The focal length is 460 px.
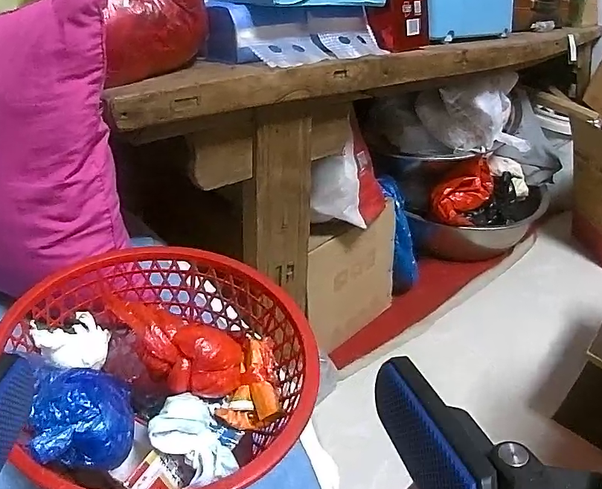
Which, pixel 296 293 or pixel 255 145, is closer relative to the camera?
pixel 255 145

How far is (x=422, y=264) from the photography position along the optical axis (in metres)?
1.258

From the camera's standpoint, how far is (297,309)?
342 mm

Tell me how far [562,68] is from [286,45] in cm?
167.2

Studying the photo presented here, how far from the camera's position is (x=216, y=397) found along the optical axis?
318 mm

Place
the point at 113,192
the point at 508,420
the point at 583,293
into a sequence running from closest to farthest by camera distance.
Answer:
the point at 113,192 → the point at 508,420 → the point at 583,293

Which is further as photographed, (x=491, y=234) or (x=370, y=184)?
(x=491, y=234)

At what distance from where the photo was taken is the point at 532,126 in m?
1.303

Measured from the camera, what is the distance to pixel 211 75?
482mm

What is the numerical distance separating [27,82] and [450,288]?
1094mm

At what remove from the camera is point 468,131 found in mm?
1055

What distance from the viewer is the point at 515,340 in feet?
3.392

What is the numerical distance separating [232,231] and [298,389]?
52.1 cm

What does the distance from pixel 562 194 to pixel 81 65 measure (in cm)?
150.2

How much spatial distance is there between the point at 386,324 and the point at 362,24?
68.8 cm

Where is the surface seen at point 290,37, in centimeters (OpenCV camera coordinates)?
(-0.5, -27.6, 57.2)

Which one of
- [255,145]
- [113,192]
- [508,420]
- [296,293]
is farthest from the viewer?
[508,420]

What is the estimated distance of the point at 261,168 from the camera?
23.58 inches

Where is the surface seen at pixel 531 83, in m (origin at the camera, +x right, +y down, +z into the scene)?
(0.959, -0.613, 1.594)

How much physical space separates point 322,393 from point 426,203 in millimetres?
591

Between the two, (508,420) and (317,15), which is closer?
(317,15)

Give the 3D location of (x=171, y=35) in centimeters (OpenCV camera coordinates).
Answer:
(-13.8, -23.7, 46.3)

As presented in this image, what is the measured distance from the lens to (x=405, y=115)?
3.722ft
